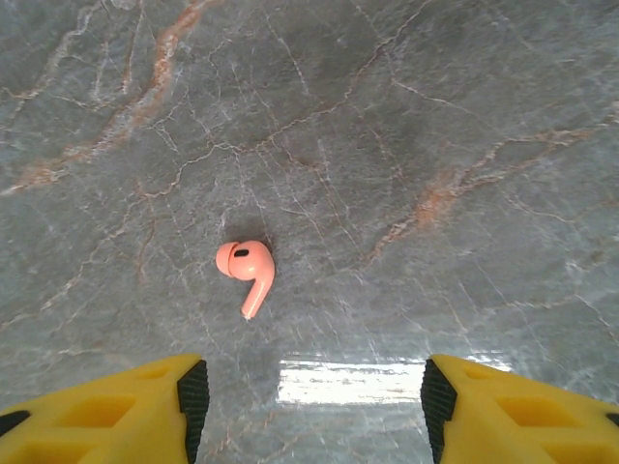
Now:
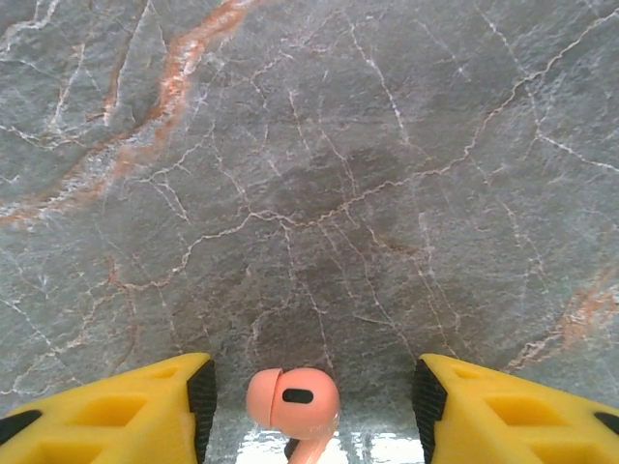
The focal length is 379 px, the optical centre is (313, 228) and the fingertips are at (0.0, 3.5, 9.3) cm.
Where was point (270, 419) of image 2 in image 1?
[228, 268]
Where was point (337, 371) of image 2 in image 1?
[274, 245]
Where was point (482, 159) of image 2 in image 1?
[356, 100]
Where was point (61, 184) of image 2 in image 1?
[103, 132]
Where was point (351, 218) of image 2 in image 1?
[275, 145]
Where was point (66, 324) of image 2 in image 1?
[114, 220]
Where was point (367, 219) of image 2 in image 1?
[285, 145]
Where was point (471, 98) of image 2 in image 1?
[347, 59]
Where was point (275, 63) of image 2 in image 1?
[221, 45]
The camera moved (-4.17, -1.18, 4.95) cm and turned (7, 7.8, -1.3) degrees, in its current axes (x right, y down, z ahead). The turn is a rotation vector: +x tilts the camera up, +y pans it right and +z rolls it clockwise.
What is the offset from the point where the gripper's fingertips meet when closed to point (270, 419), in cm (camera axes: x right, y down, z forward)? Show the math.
Same point in image 1: (228, 268)
Lens distortion: small
Without the rotation = (228, 268) rotated by (-7, -7.8, 1.3) degrees = (168, 316)
Parallax in y = 316 - 419 = -103 px
Pixels from centre = 316 - 228 = 88 px
Depth = (focal length * move down - pixels from centre * move ahead) / parallax = (379 * (-1.18) - 88 * 4.95) / (-103) = (-447.22 - 435.6) / (-103) = -882.82 / (-103) = 8.6 cm
Right of the camera = (x - centre x) * depth / focal length = (270 - 313) * 8.6 / 379 = -1.0 cm
Down from the camera = (y - centre y) * depth / focal length = (419 - 228) * 8.6 / 379 = 4.3 cm
Offset = (right, down, depth) - fingertips = (-1.0, 4.3, 8.6) - (0.0, 3.5, 9.3) = (-1.0, 0.8, -0.7) cm
Between the fingers? yes
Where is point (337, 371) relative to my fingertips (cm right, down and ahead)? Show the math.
Same point in image 1: (274, 245)
Lens distortion: small
Without the rotation = (274, 245) rotated by (-7, -7.8, 1.3) degrees = (219, 291)
Parallax in x = 219 - 337 = -118 px
Pixels from centre = 219 - 313 = -94 px
Depth = (focal length * move right - pixels from centre * move ahead) / parallax = (379 * (-4.17) - (-94) * 4.95) / (-118) = (-1580.43 - (-465.3)) / (-118) = -1115.13 / (-118) = 9.5 cm
Right of the camera = (x - centre x) * depth / focal length = (337 - 313) * 9.5 / 379 = 0.6 cm
Down from the camera = (y - centre y) * depth / focal length = (371 - 228) * 9.5 / 379 = 3.6 cm
Offset = (right, down, depth) - fingertips = (0.6, 3.6, 9.5) - (0.0, 3.5, 9.3) = (0.6, 0.1, 0.2) cm
Between the fingers? yes
